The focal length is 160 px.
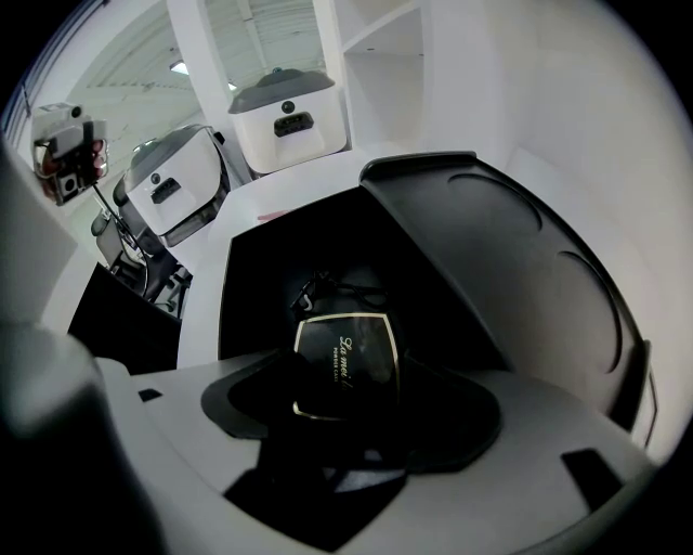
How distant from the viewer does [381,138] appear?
1.157 ft

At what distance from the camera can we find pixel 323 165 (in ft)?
1.105

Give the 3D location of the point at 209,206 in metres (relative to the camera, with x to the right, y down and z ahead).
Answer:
(-0.686, -0.336, 0.644)

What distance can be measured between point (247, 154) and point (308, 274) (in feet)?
2.707

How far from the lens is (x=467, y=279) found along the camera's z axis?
0.065 metres

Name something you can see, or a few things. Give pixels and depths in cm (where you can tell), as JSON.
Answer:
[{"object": "box lid", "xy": [509, 260]}, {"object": "black compact", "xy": [344, 349]}, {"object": "black box", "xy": [258, 276], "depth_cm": 14.3}]

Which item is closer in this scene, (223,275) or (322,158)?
(223,275)

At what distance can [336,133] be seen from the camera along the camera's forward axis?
0.618 metres

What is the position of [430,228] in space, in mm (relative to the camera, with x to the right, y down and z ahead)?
(47, -26, 85)

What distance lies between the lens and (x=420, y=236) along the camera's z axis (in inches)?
3.25

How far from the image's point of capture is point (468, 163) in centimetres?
12.4

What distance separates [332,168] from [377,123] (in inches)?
7.30

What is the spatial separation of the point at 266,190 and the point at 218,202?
634 mm

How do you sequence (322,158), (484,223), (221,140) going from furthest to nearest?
(221,140) → (322,158) → (484,223)

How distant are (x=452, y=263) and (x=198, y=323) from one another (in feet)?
0.798

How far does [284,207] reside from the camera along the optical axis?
0.815 feet

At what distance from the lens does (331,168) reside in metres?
0.315

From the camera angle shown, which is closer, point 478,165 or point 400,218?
point 400,218
